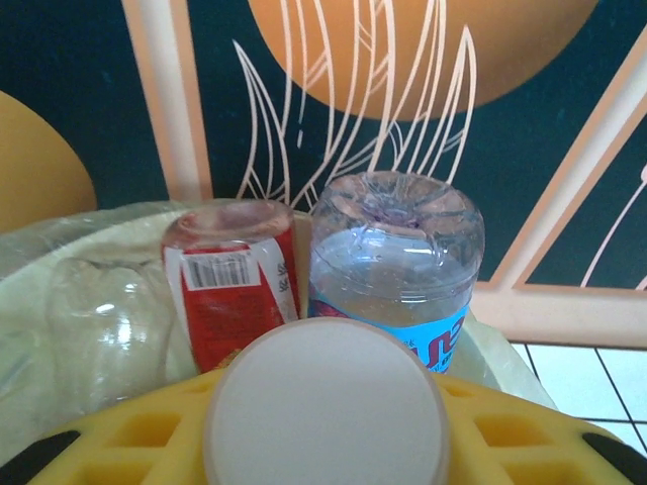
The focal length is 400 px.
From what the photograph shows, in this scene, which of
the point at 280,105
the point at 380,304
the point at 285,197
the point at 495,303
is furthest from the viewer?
the point at 495,303

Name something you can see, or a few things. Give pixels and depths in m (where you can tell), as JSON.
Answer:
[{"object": "red-labelled bottle", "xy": [233, 283], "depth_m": 0.183}, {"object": "round white disc", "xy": [326, 404], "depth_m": 0.062}, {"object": "blue-labelled bottle", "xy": [394, 263], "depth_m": 0.146}, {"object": "clear bottle", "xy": [101, 323]}]

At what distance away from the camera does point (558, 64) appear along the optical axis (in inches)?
11.26

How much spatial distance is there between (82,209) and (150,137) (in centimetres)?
12.0

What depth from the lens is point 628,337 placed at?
1.787 feet

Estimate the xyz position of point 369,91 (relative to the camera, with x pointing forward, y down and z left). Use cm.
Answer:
(30.2, -11.6, -3.6)

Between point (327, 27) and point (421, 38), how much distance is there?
6.5 centimetres

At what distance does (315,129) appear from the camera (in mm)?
325

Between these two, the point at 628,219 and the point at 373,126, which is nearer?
the point at 373,126

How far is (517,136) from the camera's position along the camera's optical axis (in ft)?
1.079

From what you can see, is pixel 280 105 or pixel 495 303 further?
pixel 495 303

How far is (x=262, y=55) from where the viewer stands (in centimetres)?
28.3

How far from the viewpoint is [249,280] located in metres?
0.183

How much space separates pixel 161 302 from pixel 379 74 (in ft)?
0.712

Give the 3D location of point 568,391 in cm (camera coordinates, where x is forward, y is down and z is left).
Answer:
(49.9, 18.5, -31.1)

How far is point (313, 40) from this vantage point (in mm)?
276

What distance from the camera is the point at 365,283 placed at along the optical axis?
0.151 metres
